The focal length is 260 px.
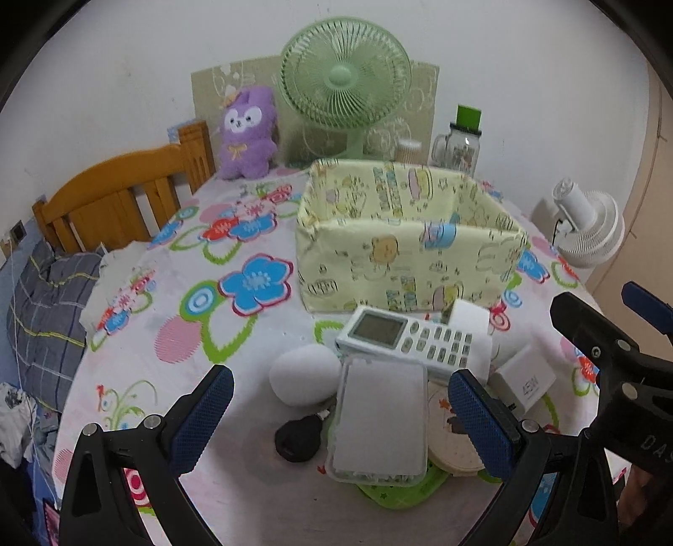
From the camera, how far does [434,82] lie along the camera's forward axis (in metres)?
0.432

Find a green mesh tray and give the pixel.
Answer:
(400, 489)

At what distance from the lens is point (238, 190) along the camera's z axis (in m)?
0.454

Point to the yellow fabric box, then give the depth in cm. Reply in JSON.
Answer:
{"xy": [403, 264], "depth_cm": 19.1}

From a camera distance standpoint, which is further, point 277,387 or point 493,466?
point 277,387

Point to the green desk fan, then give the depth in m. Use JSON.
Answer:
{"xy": [345, 80], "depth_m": 0.286}

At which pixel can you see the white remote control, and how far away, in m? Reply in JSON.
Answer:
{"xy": [403, 340], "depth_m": 0.188}

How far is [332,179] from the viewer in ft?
0.939

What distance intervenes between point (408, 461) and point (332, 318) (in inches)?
5.70

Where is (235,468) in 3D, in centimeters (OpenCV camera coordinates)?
(-7.3, 12.3, 14.0)

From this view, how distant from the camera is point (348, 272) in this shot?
19.7 cm

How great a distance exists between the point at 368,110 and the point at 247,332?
1.207 feet

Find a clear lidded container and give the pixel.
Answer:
[380, 420]

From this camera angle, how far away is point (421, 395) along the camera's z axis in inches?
5.86

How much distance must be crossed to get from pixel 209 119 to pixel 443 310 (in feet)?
2.146

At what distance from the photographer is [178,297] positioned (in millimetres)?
252

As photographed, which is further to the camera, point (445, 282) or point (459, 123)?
point (459, 123)

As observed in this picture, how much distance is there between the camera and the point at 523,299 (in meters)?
0.256

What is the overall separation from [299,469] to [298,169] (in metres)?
0.559

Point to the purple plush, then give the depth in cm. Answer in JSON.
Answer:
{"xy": [248, 130], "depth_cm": 43.2}

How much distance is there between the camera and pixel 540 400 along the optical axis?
0.552ft

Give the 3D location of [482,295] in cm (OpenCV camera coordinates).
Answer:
(13.8, 0.2, 22.3)

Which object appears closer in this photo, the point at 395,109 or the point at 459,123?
the point at 395,109
